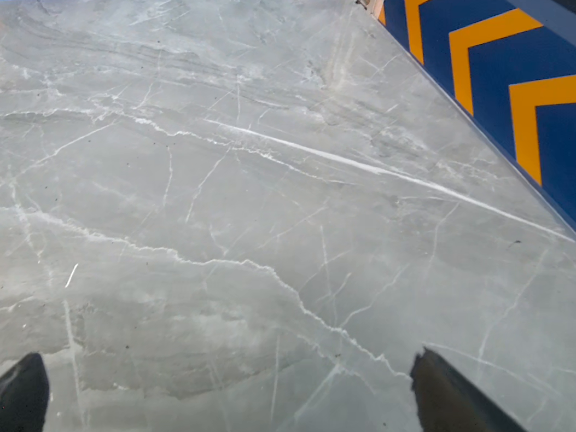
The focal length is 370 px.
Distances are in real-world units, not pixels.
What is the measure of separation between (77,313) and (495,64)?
36.5 cm

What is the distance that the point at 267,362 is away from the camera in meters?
0.17

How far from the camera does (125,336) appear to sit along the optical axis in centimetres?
16.5

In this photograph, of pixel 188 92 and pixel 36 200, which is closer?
pixel 36 200

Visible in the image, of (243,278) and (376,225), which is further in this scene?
(376,225)

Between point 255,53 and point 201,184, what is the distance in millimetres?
145

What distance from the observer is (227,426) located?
156 millimetres

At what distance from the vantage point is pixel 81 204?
0.20 m

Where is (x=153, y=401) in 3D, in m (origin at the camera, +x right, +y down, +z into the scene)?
(-0.056, 0.070, 0.155)

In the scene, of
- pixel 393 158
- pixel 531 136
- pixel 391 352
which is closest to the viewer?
pixel 391 352

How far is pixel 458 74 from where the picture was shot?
1.229 feet

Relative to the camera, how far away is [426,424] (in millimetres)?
102

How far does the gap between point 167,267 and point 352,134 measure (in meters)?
0.15

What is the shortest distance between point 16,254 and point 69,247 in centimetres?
2.6

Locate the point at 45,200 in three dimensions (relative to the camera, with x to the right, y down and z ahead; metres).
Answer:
(-0.140, -0.008, 0.194)

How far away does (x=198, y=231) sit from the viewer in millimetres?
201

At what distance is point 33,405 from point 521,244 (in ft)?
0.79

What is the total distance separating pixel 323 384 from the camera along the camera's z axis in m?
0.17

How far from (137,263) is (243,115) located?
126 mm

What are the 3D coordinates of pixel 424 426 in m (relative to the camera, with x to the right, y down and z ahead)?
(0.032, 0.047, 0.103)

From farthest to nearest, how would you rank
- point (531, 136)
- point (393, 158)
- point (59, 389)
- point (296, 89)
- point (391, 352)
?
point (531, 136) > point (296, 89) > point (393, 158) > point (391, 352) > point (59, 389)

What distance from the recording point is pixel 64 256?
180 mm
